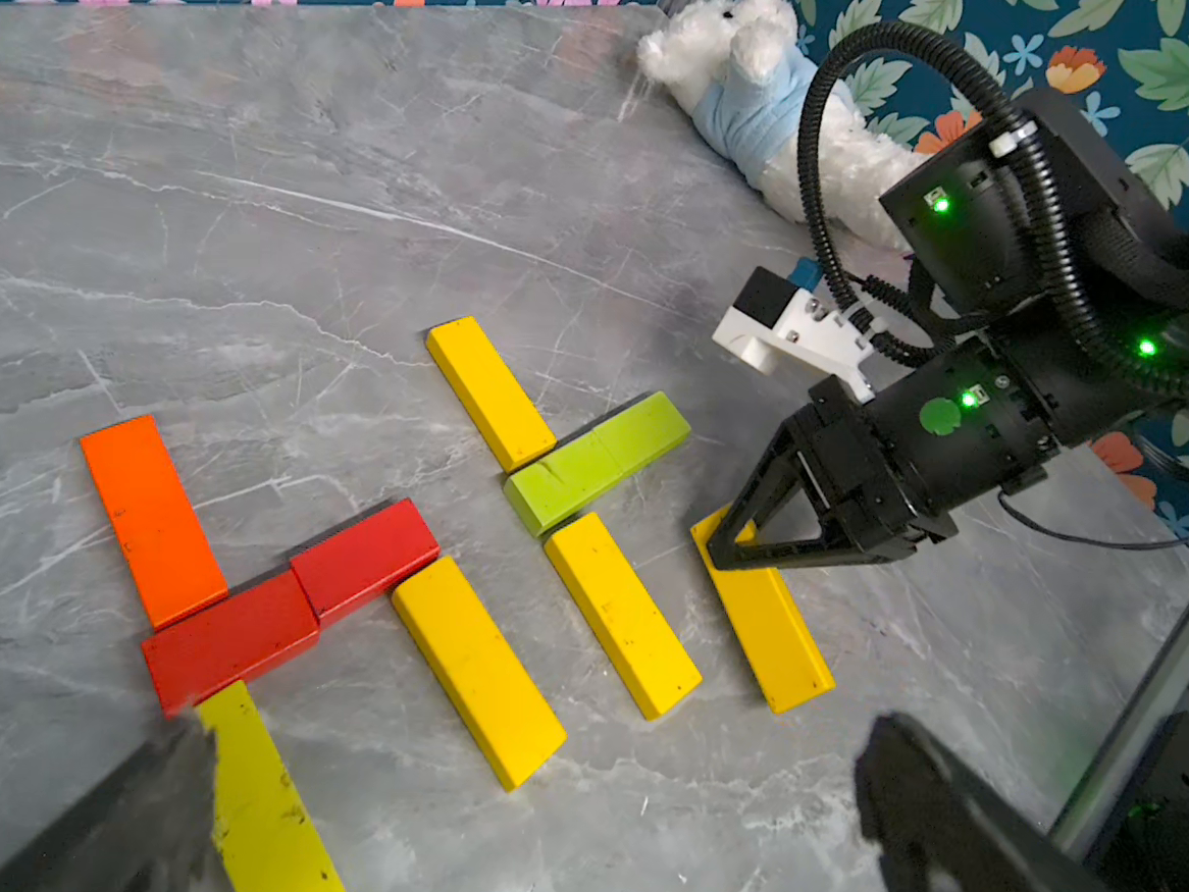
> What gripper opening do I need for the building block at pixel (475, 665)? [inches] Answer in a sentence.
The building block at pixel (475, 665) is roughly 1.3 inches across.
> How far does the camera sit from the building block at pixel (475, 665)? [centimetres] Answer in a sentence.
From the lens, the building block at pixel (475, 665) is about 29.3 centimetres away.
